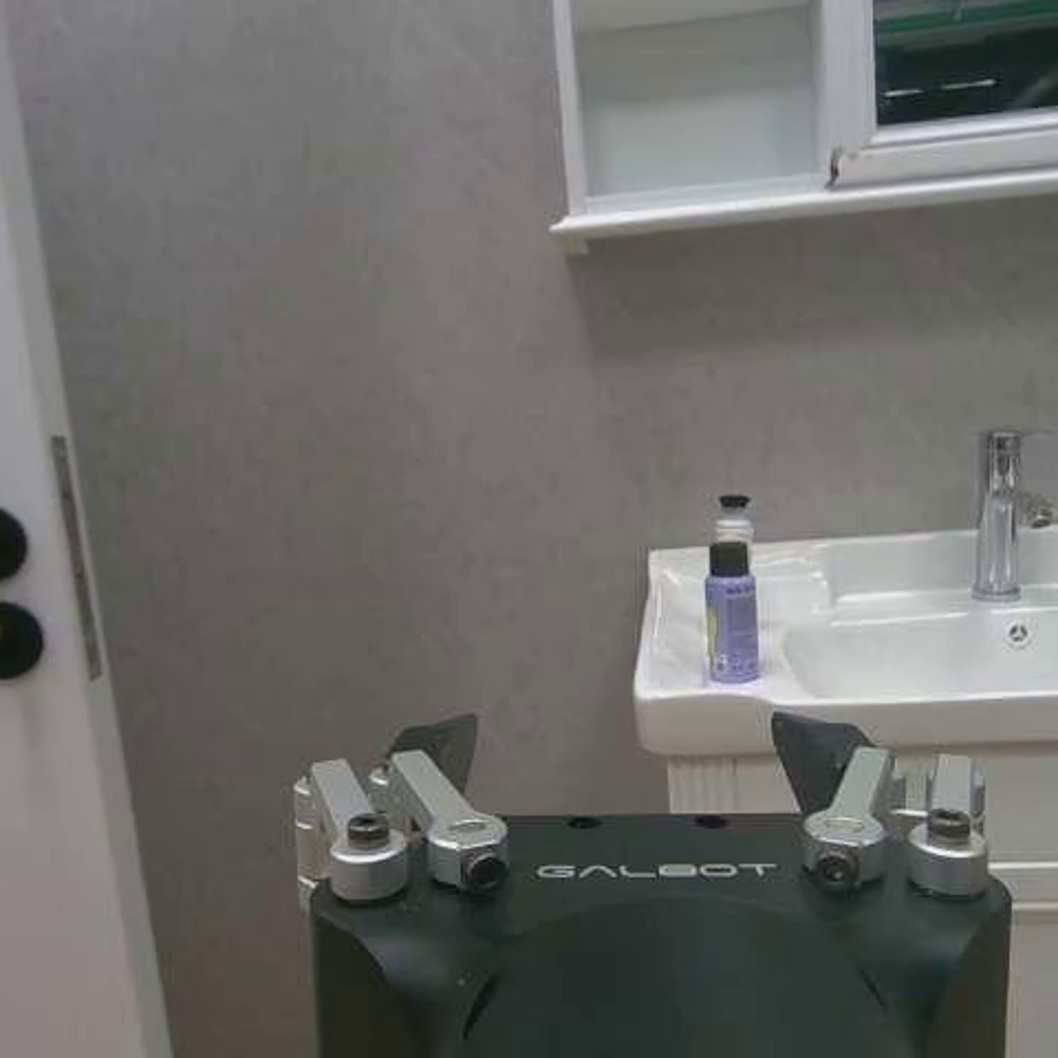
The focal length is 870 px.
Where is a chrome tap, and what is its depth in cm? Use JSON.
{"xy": [1003, 505], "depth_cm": 91.8}
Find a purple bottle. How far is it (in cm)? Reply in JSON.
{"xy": [735, 633], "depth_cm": 72.1}
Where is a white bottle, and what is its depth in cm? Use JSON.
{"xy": [735, 523], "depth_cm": 84.6}
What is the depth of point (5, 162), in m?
0.608
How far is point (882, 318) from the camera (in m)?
0.972
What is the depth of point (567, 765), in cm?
108.9
